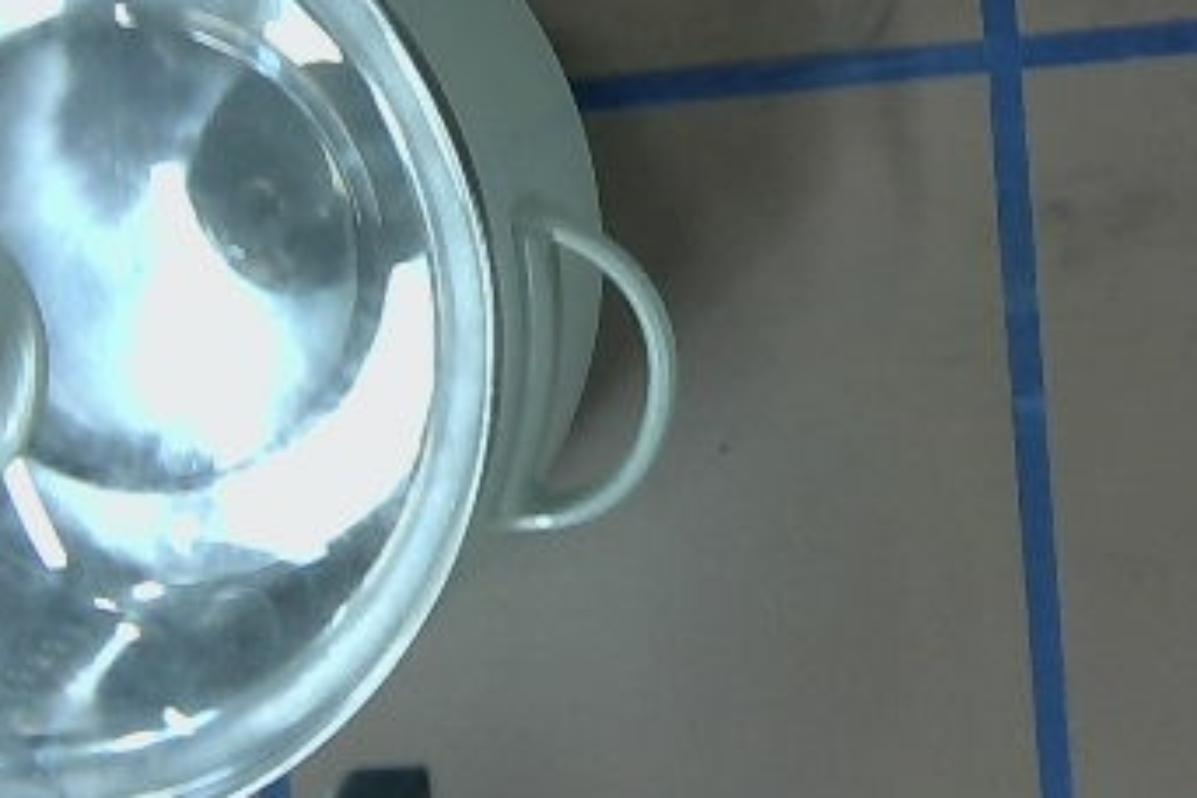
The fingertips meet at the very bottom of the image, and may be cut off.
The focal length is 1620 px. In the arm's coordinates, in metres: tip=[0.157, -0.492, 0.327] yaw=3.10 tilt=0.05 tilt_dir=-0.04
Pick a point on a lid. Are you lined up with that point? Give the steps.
Lid: pixel (82, 278)
Spot straight below the gripper: (894, 283)
Error right in the image ≈ -0.197 m
Error up in the image ≈ 0.018 m
Image right, in the arm's axes = (cos(yaw), sin(yaw)) = (cos(3.10), sin(3.10)) = (-0.999, 0.042)
Image up, in the arm's axes = (-sin(yaw), cos(yaw)) = (-0.042, -0.999)
Move = error right * image right + error up * image up = -0.197 * (-0.999, 0.042) + 0.018 * (-0.042, -0.999) = (0.196, -0.026) m
Goal = tip + move = (0.157, -0.492) + (0.196, -0.026) = (0.353, -0.518) m
Distance to move = sqrt(0.196^2 + (-0.026)^2) = 0.198 m
Lined up (within 0.02 m)? 0.198 >= 0.02, so no
